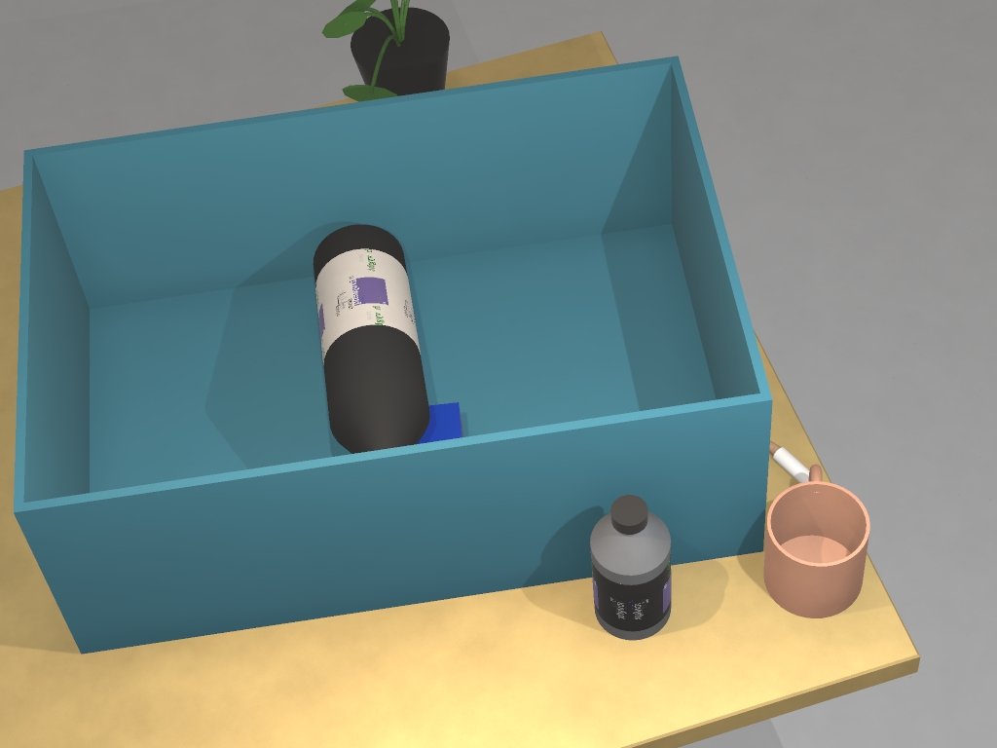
Let me know the depth of the spot at (268, 462).
Answer: 1.81 metres
Is the mug located at (816, 537) nearer than 1 metre to the camera or not?
Answer: no
Report the depth value at the spot at (121, 271).
Answer: 1.90 metres
Distance of the bottle located at (631, 570) from the lens?
Answer: 1.58 metres
Where along the depth axis is the spot at (243, 325), counting from the camera?
Answer: 1.91 metres
Can you tell how far the spot at (860, 691) is from the camera?
Answer: 2.48 metres
How far is the spot at (977, 423) from me, looking through this camera?
Answer: 2.72 metres
What's the distance to the spot at (474, 38) from the camera position?
Answer: 3.28 metres
